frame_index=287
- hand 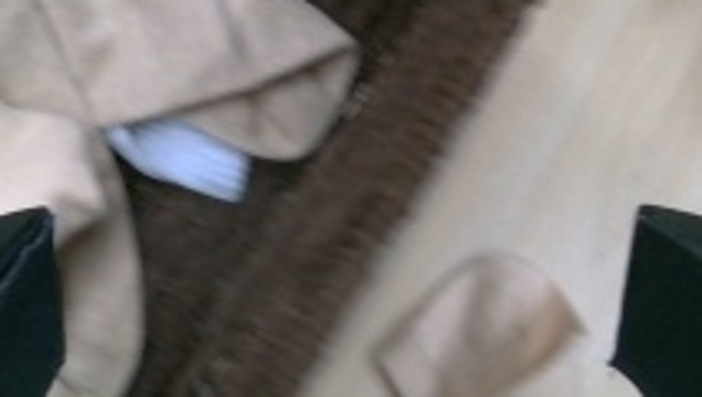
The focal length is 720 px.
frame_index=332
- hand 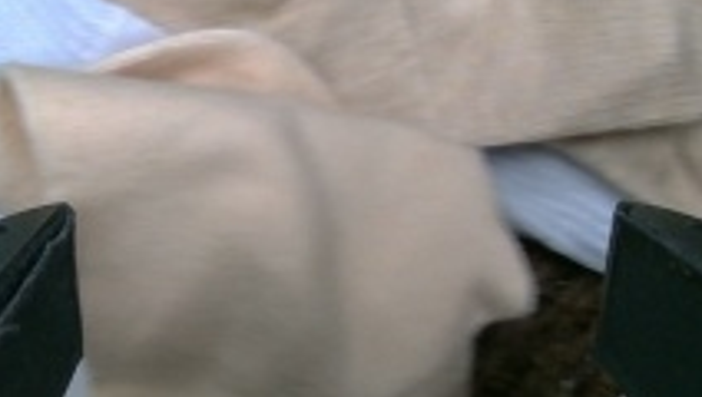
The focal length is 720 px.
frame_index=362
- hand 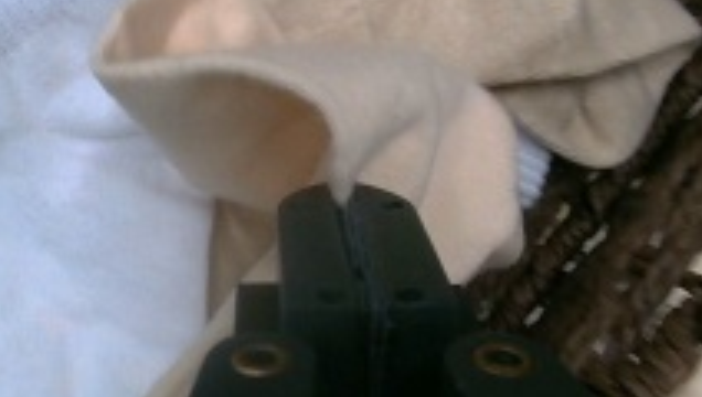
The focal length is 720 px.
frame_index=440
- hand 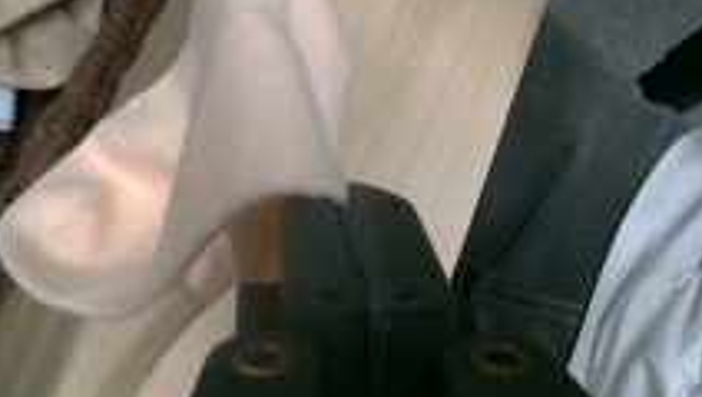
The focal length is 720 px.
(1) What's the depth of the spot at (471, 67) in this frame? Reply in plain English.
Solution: It's roughly 14.1 inches from the lens.
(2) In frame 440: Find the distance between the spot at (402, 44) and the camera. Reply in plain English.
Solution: 13.6 inches, roughly.
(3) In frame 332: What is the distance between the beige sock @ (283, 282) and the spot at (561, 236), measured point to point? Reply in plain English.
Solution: About 3.2 inches, straight-line.
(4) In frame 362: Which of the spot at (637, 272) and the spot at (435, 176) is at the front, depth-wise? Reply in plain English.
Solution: It looks like the spot at (435, 176) is nearer.
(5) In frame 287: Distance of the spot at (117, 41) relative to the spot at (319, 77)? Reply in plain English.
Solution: It's about 2.7 inches.
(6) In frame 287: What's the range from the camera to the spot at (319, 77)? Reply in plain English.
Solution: 9.6 inches or so.
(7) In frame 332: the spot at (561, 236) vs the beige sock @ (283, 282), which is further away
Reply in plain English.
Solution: The spot at (561, 236) is more distant.
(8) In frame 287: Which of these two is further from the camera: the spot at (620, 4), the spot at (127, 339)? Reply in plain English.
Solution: The spot at (620, 4) is more distant.
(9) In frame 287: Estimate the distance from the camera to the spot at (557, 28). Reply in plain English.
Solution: That's 11.8 inches.
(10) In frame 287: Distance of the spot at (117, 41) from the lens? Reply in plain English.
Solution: Close to 8.9 inches.
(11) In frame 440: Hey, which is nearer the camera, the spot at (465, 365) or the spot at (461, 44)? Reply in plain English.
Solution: The spot at (465, 365) is closest.
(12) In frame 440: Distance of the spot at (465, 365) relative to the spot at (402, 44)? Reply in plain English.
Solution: About 11.3 inches apart.
